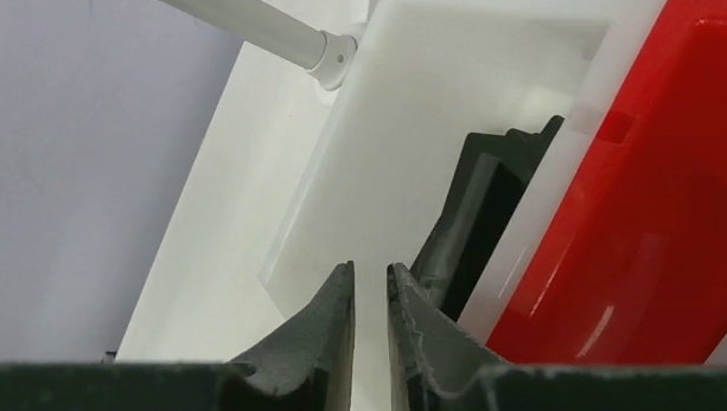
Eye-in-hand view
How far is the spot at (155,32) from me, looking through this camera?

55.1 cm

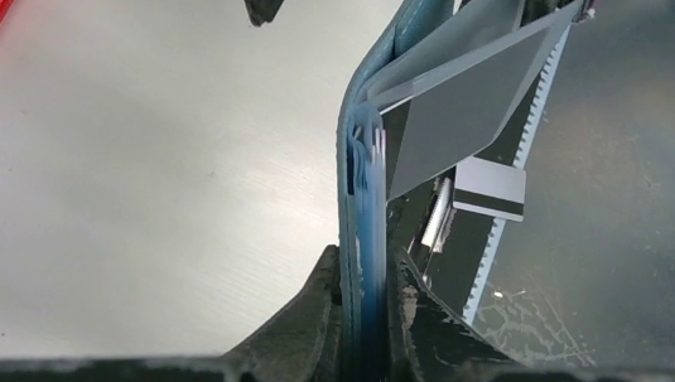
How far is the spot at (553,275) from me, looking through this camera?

55.1 cm

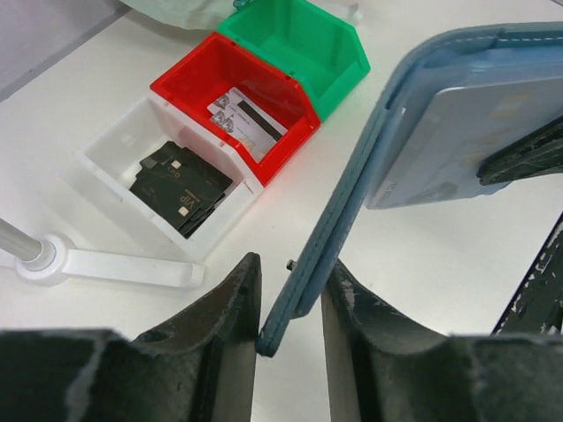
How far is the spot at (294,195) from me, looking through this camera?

49.8 cm

